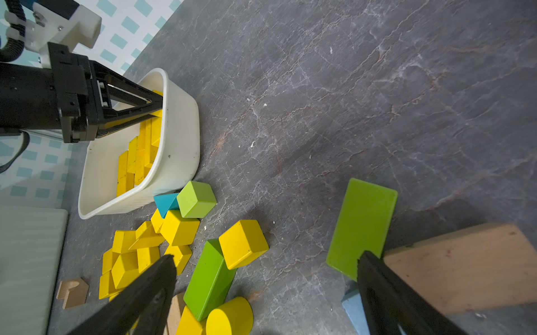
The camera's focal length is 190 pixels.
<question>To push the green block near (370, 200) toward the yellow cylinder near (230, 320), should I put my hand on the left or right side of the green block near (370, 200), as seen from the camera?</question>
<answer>right</answer>
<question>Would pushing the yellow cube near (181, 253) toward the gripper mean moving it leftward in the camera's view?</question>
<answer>no</answer>
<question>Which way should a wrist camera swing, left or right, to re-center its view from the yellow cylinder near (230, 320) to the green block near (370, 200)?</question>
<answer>right</answer>
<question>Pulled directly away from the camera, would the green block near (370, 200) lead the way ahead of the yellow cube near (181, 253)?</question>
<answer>no</answer>
